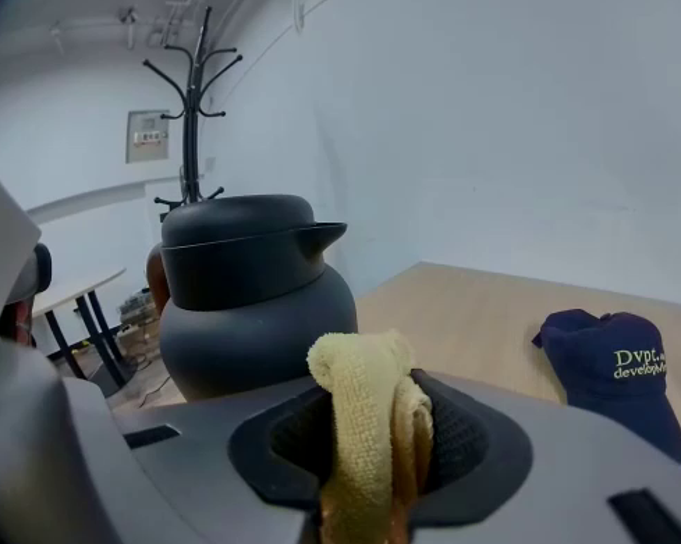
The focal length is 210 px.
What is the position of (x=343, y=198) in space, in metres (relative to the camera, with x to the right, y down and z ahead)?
(0.007, -0.345, 0.963)

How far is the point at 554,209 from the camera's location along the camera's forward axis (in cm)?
39.9

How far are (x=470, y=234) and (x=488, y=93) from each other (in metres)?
0.47

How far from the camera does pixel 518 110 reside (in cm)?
38.3

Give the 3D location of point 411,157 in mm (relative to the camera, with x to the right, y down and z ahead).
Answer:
(246, -416, 675)

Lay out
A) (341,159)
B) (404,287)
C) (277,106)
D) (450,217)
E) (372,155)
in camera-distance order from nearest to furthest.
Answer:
(404,287), (450,217), (372,155), (341,159), (277,106)

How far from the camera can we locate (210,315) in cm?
9.9

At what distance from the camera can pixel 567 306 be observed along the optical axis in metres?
0.31

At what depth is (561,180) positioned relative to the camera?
36.2 cm

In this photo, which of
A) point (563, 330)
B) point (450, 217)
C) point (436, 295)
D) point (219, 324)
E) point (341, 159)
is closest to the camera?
point (219, 324)

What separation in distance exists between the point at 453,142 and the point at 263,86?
1.48 metres

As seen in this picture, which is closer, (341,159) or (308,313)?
(308,313)

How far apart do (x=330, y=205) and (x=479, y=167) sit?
69.7 cm

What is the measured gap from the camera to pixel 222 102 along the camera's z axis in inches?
71.85

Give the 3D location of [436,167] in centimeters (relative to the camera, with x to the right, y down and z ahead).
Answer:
(31.8, -36.0, 62.4)

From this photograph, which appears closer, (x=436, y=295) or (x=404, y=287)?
(x=436, y=295)

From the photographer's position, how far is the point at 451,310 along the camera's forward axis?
15.64 inches

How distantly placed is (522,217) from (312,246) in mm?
674

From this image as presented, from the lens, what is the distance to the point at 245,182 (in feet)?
5.51

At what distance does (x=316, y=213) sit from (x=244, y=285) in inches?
42.58

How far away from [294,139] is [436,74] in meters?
0.84

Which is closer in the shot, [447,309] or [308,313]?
[308,313]

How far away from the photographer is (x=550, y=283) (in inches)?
17.14
